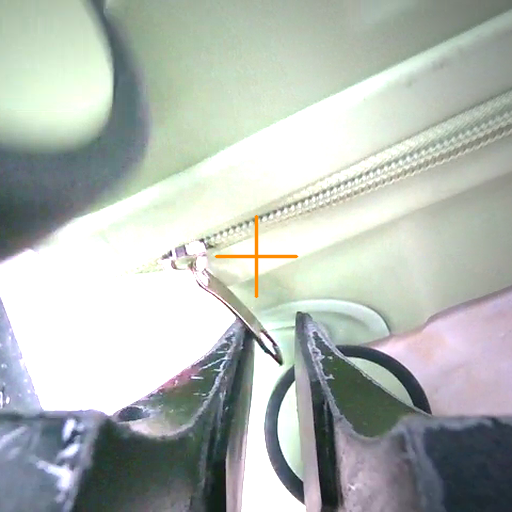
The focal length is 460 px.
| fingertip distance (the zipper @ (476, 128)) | 81 millimetres. |
